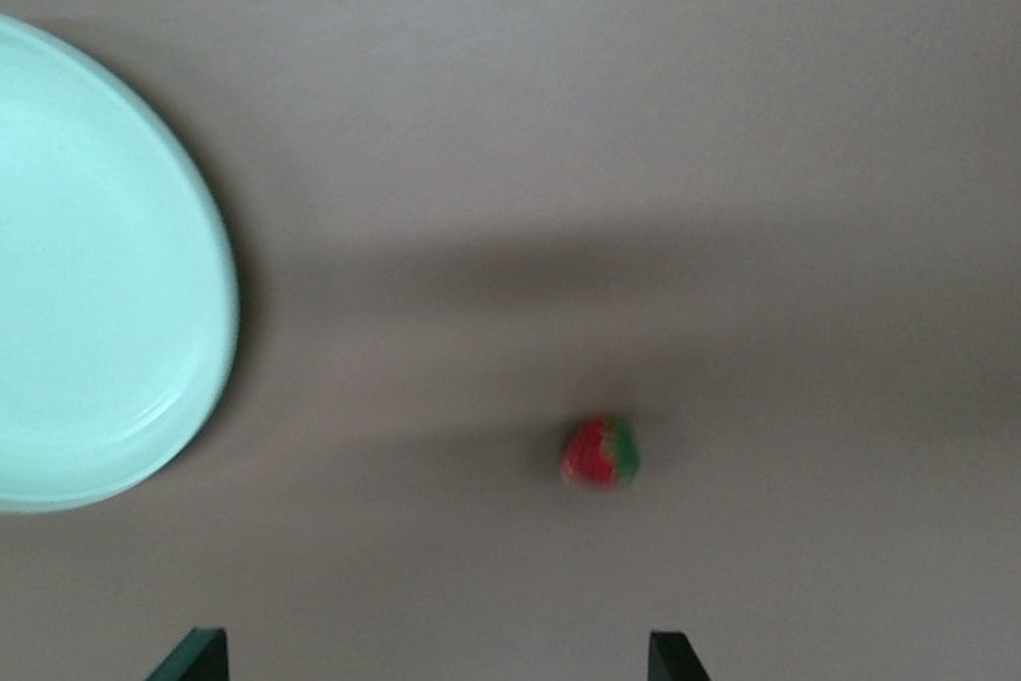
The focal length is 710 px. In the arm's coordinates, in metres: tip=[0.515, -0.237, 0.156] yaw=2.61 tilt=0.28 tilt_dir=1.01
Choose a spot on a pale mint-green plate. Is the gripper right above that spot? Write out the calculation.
Pale mint-green plate: pixel (65, 296)
Where the gripper would land: (464, 387)
Error right in the picture ≈ -0.167 m
Error up in the picture ≈ 0.046 m
Picture right, in the arm's axes = (cos(yaw), sin(yaw)) = (cos(2.61), sin(2.61)) = (-0.862, 0.507)
Picture up, in the arm's axes = (-sin(yaw), cos(yaw)) = (-0.507, -0.862)
Move = error right · picture right + error up · picture up = -0.167 · (-0.862, 0.507) + 0.046 · (-0.507, -0.862) = (0.121, -0.124) m
New position = tip + move = (0.515, -0.237) + (0.121, -0.124) = (0.636, -0.361) m
Distance to move = √(0.121² + (-0.124)²) = 0.173 m
Lined up (within 0.02 m)? 0.173 ≥ 0.02, so no
